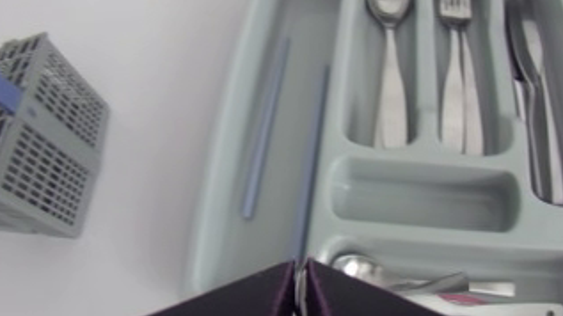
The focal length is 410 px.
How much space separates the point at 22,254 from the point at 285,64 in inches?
12.85

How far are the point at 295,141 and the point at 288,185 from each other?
3.9 centimetres

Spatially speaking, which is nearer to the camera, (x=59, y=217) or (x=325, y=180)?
(x=325, y=180)

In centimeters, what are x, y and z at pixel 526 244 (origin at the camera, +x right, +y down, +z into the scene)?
(15.0, 5.3, 21.2)

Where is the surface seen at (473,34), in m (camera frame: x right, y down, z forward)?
(0.173, -0.114, 0.327)

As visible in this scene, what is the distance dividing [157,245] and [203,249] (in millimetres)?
69

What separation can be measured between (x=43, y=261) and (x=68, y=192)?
0.260 feet

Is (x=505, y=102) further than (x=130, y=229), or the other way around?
(x=130, y=229)

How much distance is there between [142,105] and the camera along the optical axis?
386 mm

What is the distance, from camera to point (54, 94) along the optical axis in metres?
0.31

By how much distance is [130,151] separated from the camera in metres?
0.36

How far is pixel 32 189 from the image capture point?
28.5cm

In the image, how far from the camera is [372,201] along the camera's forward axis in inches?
11.04

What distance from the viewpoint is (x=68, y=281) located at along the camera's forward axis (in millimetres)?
319

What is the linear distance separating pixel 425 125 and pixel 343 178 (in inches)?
2.61

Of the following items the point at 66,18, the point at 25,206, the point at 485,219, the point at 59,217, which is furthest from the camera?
the point at 66,18

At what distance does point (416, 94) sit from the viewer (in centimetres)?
29.8

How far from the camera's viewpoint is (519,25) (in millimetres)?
320

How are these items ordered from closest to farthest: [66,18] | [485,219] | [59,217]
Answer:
[485,219], [59,217], [66,18]

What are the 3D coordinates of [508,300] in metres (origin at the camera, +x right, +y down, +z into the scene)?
(0.154, 0.098, 0.232)

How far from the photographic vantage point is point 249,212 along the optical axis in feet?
0.99

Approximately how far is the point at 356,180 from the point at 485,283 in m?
0.12

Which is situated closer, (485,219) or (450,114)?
(485,219)
